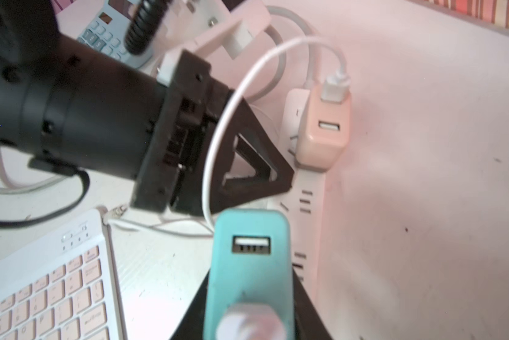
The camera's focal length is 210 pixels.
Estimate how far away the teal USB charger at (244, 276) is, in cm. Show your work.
Actual size ≈ 2.8 cm
Edge pixels: (209, 276), (292, 276)
Apparent size = 292 − 209 = 83 px
Depth = focal length × actual size / apparent size = 210 × 2.8 / 83 = 7.1 cm
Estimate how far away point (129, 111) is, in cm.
9.4
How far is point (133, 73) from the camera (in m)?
0.10
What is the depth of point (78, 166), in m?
0.10
